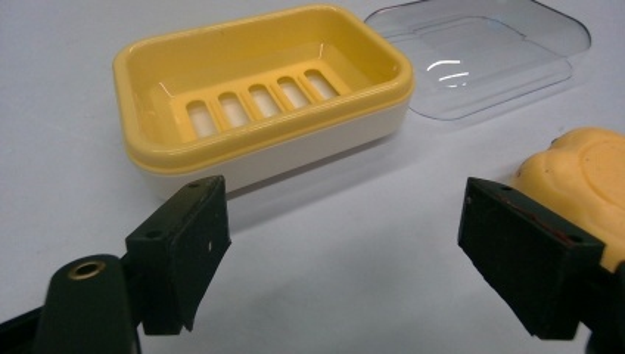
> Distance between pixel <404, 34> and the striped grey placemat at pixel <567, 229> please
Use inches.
Not found
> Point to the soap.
<582, 183>
